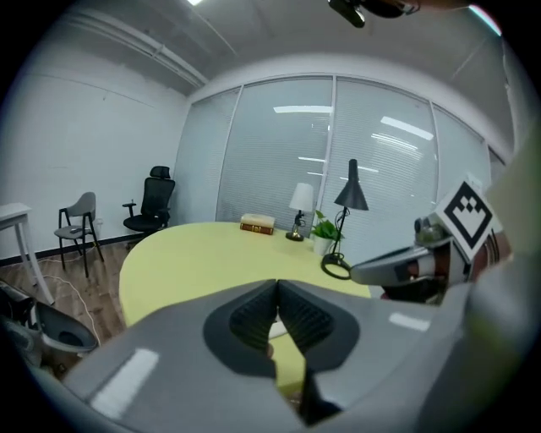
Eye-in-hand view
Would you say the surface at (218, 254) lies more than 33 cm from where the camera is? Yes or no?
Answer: yes
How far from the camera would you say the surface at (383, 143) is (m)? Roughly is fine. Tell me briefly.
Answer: Relative to the camera, the surface at (383, 143) sits at a depth of 0.81 m.
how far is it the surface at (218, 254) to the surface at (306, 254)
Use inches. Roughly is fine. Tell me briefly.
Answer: The estimated distance from the surface at (306, 254) to the surface at (218, 254) is 17 in.
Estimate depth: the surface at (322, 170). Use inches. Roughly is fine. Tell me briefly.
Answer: The distance between the lens and the surface at (322, 170) is 40 in.
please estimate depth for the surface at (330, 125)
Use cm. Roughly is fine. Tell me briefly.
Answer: The distance between the lens and the surface at (330, 125) is 95 cm.
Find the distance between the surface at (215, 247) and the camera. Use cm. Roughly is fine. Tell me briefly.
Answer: In this image, the depth of the surface at (215, 247) is roughly 53 cm.
